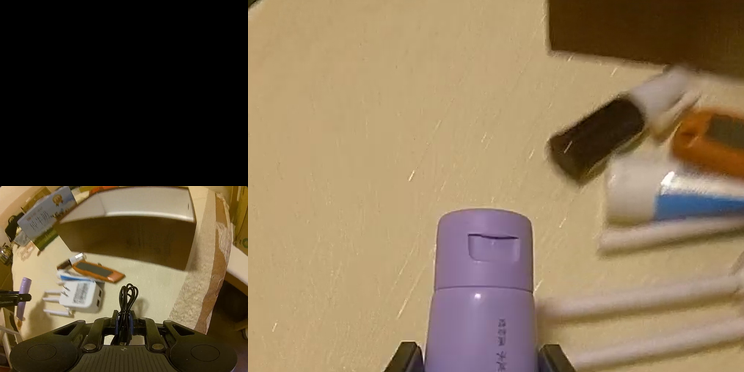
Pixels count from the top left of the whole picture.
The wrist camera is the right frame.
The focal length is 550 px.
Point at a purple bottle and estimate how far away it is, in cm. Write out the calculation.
Pixel: (479, 328)
Opposite edges: (424, 357), (535, 357)
Span in the image = 535 - 424 = 111 px
True span ~ 2.9 cm
Distance = focal length * true span / span in the image = 550 * 2.9 / 111 = 14.4 cm
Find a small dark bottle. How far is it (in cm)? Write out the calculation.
Pixel: (607, 136)
Opposite edges: (609, 100), (637, 139)
Span in the image = sqrt((637 - 609)**2 + (139 - 100)**2) = 48 px
True span ~ 2.3 cm
Distance = focal length * true span / span in the image = 550 * 2.3 / 48 = 26.4 cm
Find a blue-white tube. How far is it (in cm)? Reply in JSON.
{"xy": [710, 200], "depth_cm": 22.5}
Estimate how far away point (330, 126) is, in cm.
29.8
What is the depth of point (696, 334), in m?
0.218
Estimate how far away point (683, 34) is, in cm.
26.7
